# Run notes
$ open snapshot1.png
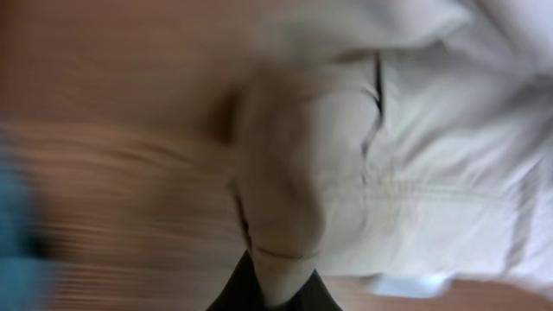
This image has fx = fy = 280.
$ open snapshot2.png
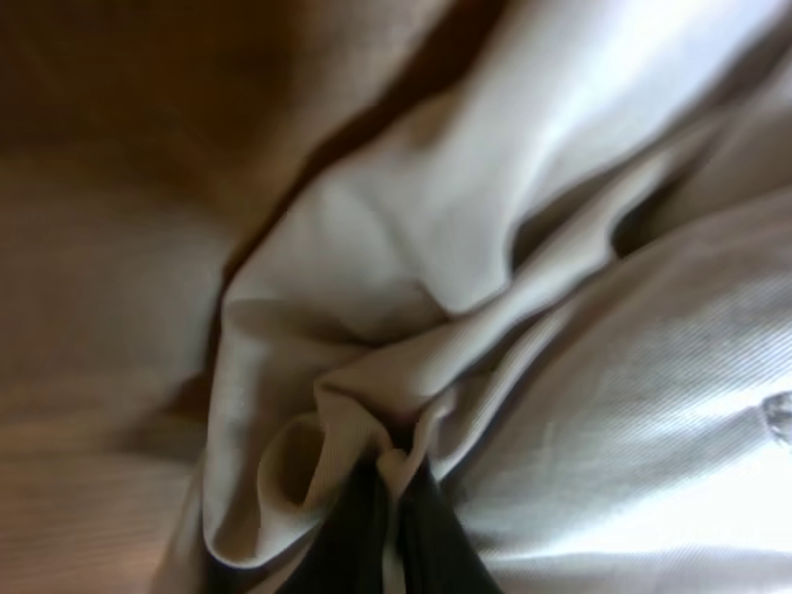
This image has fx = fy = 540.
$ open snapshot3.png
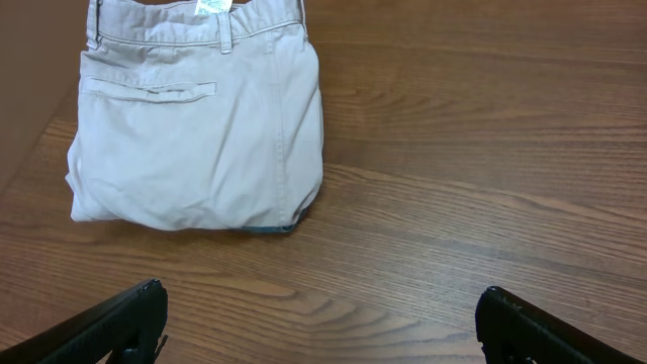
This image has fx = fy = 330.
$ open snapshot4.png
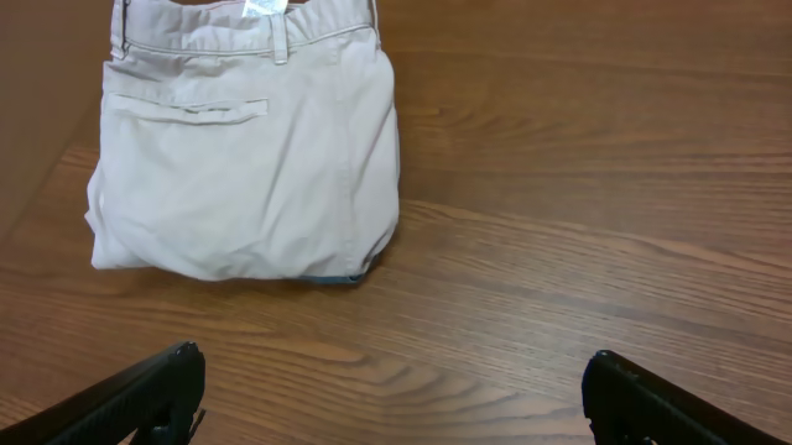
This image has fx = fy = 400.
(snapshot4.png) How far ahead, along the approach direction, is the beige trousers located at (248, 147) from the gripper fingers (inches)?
10
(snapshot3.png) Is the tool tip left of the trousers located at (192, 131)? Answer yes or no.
no
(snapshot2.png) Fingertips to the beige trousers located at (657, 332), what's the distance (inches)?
2
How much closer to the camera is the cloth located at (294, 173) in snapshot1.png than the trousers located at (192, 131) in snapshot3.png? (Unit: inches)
7
